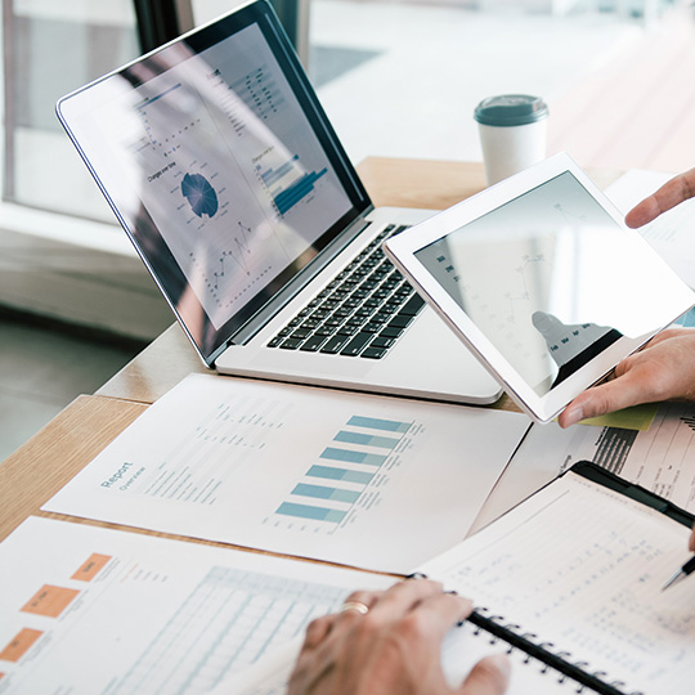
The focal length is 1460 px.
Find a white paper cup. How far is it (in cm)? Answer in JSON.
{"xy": [511, 134], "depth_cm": 172.1}
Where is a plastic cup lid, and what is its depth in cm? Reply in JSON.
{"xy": [510, 110], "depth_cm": 171.8}
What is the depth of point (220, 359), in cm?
142.2
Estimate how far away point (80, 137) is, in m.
1.366
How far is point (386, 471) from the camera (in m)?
1.258
